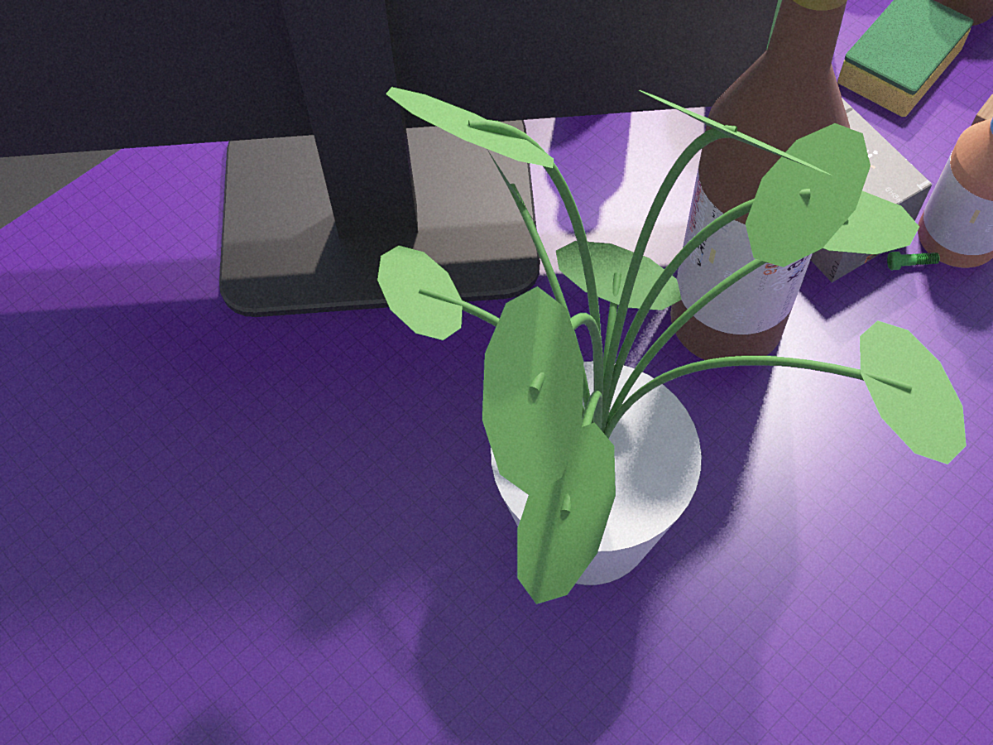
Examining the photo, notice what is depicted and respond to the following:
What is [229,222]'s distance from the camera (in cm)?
81.8

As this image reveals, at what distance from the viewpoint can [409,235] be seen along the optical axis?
31.81 inches

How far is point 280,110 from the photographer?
2.400 feet

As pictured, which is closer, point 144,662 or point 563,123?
point 144,662

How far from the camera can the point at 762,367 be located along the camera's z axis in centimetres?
76.1

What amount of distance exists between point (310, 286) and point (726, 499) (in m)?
0.309

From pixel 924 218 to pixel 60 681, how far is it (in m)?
0.626

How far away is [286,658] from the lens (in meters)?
0.675

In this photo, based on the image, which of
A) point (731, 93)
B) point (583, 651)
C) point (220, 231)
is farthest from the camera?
point (220, 231)

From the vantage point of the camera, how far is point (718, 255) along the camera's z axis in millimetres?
668

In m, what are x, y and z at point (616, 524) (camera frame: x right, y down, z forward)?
(0.062, 0.079, 0.602)

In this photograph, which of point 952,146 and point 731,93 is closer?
point 731,93

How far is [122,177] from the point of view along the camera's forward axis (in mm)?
853

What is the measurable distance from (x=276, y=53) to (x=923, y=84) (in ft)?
1.522

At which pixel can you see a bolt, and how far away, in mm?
(910,259), 787 mm

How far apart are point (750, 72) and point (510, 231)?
0.837 ft

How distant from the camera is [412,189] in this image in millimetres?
774

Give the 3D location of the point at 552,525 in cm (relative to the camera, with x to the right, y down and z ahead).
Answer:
(2.1, 5.6, 43.1)
